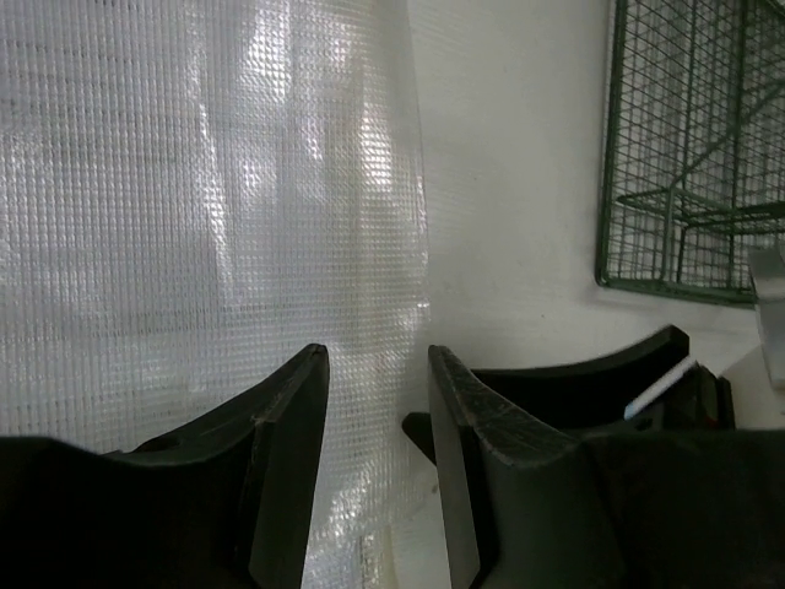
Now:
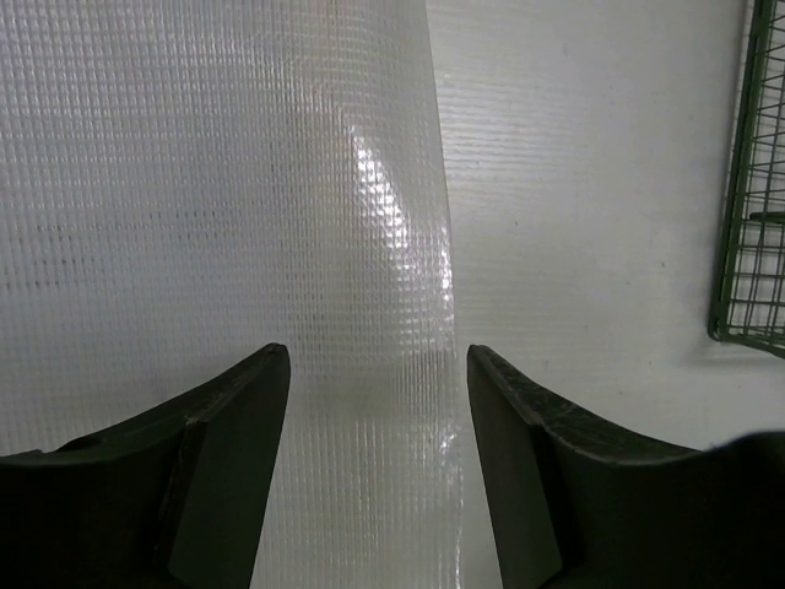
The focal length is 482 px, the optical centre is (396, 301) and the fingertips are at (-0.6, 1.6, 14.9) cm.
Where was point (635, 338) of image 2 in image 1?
[550, 276]
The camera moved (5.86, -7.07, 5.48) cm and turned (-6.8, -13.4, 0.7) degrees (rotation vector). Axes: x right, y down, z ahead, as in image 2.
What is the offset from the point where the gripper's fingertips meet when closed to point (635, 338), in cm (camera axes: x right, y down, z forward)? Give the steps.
Match in image 1: (550, 276)
Lens distortion: small
Corrected for the turn = (550, 276) rotated by (6.8, 13.4, -0.7) degrees = (690, 209)
Shift in y = 209 - 338 = -129 px
Pixels from centre = 209 - 301 = -92 px
Depth = (focal length * move down - pixels from centre * move ahead) / shift = (482 * (-7.07) - (-92) * 5.48) / (-129) = (-3407.74 - (-504.16)) / (-129) = -2903.58 / (-129) = 22.5 cm
Right of the camera ~ 11.3 cm
Down from the camera ~ 1.7 cm
Offset = (right, down, depth) - fingertips = (11.3, 1.7, 22.5) - (-0.6, 1.6, 14.9) = (11.9, 0.1, 7.6) cm
Between the fingers? no
